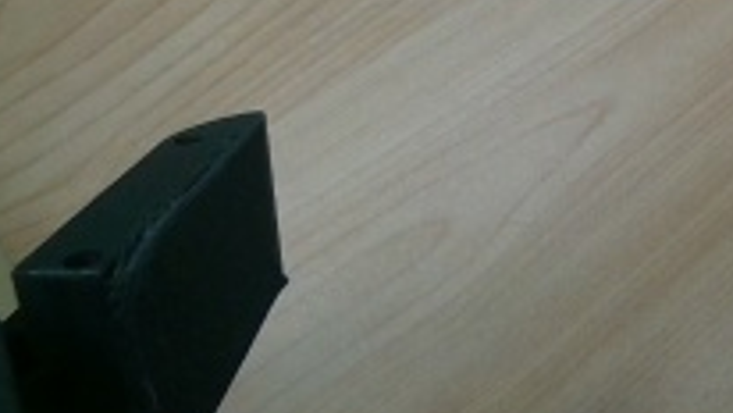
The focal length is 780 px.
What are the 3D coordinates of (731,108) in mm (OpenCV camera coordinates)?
(87, -23, 172)

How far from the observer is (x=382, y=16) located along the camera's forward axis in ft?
0.667

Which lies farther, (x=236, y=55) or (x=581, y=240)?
(x=236, y=55)

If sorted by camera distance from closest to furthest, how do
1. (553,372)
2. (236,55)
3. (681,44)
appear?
(553,372) < (681,44) < (236,55)

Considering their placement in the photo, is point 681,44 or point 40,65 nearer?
point 681,44

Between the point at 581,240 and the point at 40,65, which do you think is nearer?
the point at 581,240

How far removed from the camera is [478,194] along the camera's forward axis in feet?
0.568

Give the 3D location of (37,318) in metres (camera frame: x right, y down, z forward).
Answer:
(-0.026, 0.009, 0.069)

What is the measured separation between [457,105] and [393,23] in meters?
0.032

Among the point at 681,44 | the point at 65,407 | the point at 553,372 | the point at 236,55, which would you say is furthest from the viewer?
the point at 236,55

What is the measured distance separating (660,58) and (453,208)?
0.216ft

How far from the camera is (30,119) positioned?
0.670 ft

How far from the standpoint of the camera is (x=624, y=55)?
0.185 metres

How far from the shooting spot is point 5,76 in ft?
0.698

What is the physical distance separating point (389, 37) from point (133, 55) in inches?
2.59

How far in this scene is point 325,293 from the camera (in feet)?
0.551

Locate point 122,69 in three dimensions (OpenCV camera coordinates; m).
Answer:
(-0.060, -0.035, 0.208)

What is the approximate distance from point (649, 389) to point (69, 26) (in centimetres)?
17.3

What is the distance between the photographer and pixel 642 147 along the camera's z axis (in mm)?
171

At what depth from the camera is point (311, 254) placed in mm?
173

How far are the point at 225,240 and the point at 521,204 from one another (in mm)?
99

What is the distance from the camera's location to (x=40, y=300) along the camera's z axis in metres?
0.068

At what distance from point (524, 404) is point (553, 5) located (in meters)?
0.104
